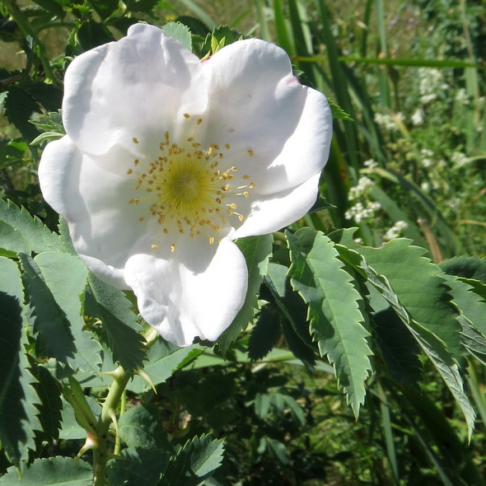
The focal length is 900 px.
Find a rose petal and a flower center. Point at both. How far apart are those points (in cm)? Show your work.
Rose petal: at (94, 209), depth: about 15.0 cm
Flower center: at (189, 188), depth: about 16.9 cm
Offset across the image: about 1.7 cm
Depth offset = 16.9 - 15.0 = 1.9 cm
Distance = sqrt(offset across the image^2 + depth offset^2) = sqrt(1.7^2 + 1.9^2) = 2.5 cm
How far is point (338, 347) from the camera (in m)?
0.129
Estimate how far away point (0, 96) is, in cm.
19.1
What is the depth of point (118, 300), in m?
0.143
